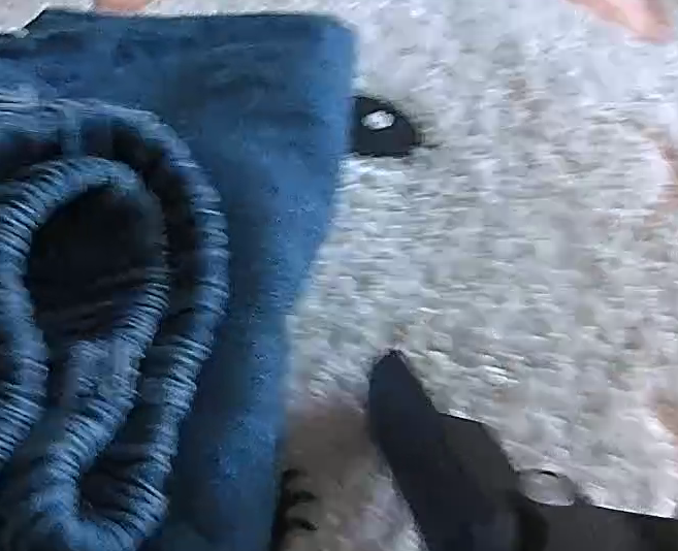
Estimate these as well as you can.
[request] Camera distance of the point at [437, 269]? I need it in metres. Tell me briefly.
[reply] Measured from the camera, the point at [437, 269] is 0.149 metres away.
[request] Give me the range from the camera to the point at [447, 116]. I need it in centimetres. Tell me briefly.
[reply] The point at [447, 116] appears at a camera distance of 18.0 centimetres.
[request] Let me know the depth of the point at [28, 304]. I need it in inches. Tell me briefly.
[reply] The point at [28, 304] appears at a camera distance of 3.5 inches.
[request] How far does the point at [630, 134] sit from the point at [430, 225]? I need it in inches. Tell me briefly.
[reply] The Euclidean distance from the point at [430, 225] to the point at [630, 134] measures 2.8 inches.
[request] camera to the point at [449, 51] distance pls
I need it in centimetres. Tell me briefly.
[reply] Measured from the camera, the point at [449, 51] is 19.6 centimetres away.
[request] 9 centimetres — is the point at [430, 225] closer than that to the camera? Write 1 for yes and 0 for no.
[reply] 0
